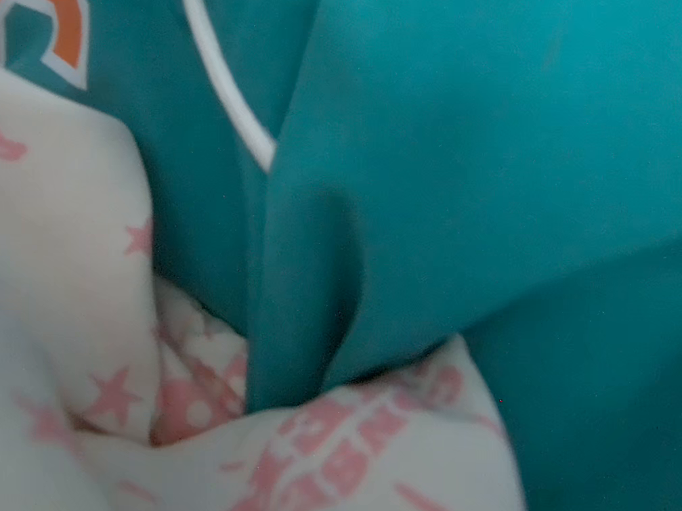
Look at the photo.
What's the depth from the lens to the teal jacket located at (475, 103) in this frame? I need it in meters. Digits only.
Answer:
0.054
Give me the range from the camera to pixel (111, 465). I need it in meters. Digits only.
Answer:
0.062
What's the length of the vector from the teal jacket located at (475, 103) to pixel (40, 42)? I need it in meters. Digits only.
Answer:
0.094
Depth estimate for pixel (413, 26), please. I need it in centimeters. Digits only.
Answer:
5.3
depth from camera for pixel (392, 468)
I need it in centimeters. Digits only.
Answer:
6.1
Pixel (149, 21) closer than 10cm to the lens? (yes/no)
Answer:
yes
